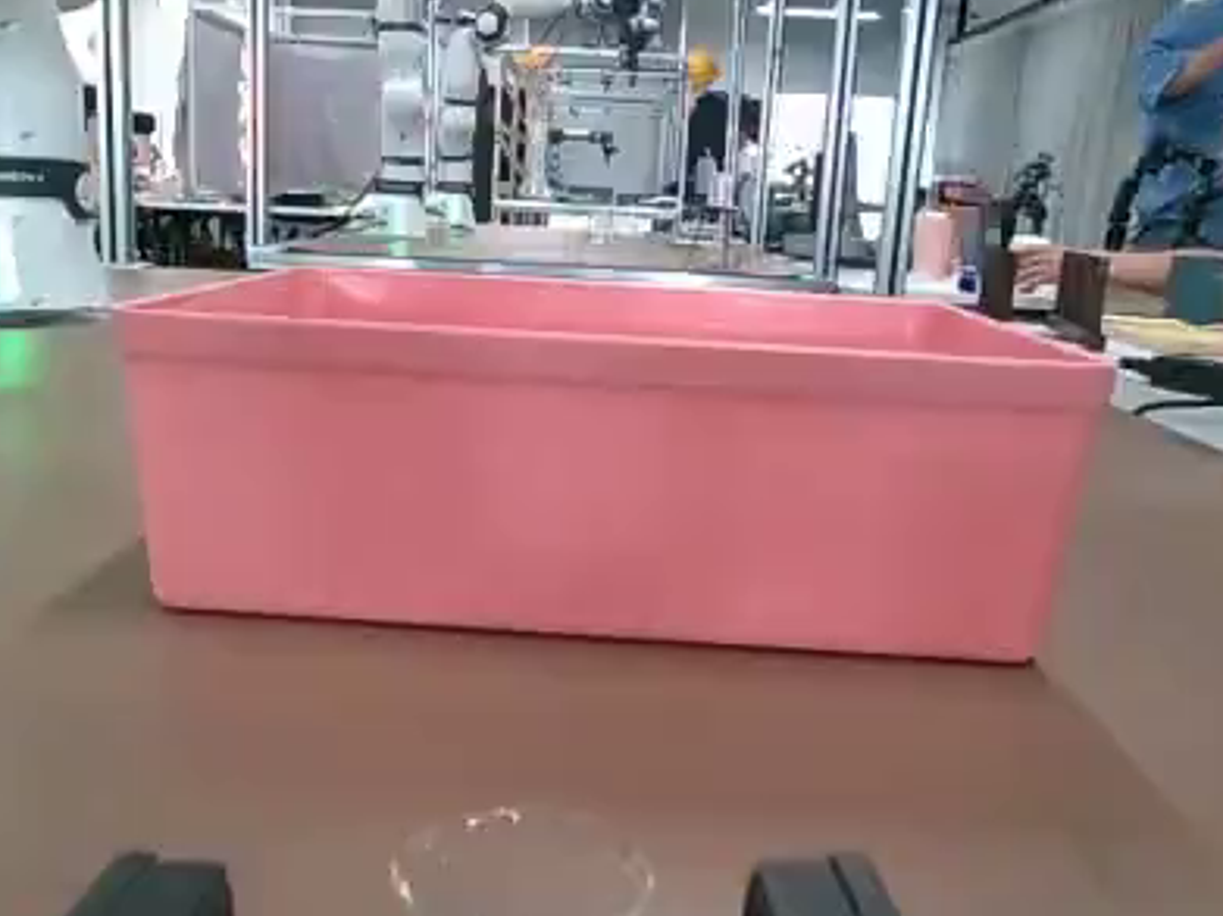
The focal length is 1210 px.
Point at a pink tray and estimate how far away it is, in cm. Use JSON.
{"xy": [370, 445], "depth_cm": 38.4}
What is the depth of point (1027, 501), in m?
0.380
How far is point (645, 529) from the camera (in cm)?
38.9
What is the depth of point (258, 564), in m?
0.400
